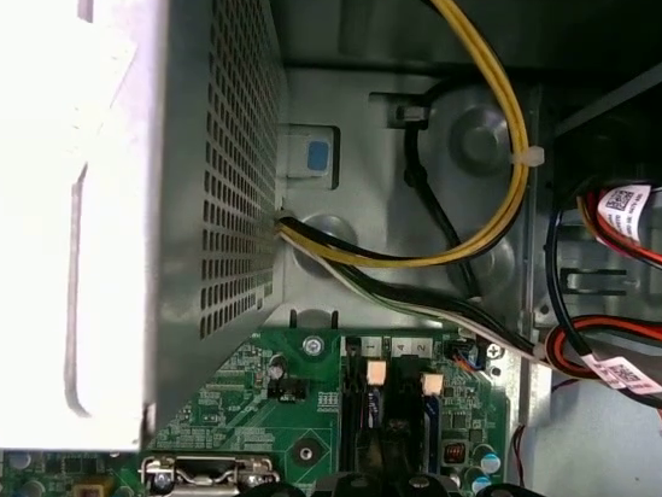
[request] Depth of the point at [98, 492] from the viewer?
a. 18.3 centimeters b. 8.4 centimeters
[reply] a. 18.3 centimeters
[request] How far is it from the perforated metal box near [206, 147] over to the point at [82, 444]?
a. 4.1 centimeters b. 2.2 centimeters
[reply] a. 4.1 centimeters
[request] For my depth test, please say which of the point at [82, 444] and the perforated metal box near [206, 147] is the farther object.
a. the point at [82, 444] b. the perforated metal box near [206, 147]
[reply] b. the perforated metal box near [206, 147]
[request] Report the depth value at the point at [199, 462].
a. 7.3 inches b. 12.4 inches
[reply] a. 7.3 inches
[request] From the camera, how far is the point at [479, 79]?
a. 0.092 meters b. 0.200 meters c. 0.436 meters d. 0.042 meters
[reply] b. 0.200 meters
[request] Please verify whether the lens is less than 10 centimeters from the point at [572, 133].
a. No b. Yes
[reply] a. No
